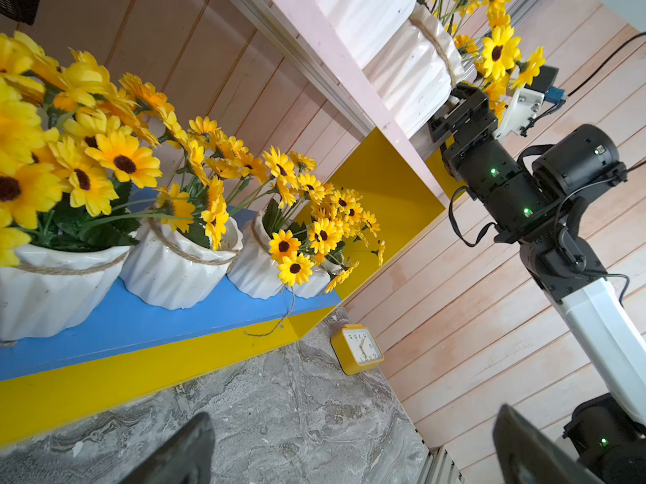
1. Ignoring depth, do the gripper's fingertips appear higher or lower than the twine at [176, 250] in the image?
Lower
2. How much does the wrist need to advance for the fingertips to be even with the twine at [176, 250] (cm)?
16 centimetres
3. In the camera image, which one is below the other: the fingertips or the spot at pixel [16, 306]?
The fingertips
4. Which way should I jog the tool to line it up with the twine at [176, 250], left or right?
Left
